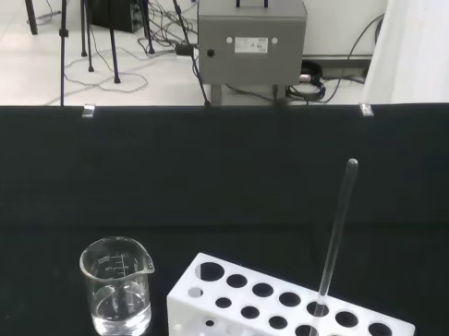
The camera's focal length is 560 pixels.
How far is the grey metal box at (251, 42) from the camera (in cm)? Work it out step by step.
Physical size ≈ 43.1 cm
Edge pixels: (199, 42), (302, 42)
Size in the image = 302 − 199 = 103 px
Distance from the camera = focal length × physical size ÷ size in the image = 560 × 43.1 ÷ 103 = 234.3 cm
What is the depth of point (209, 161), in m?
0.896
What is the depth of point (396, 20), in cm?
164.0
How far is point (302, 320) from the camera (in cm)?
53.2
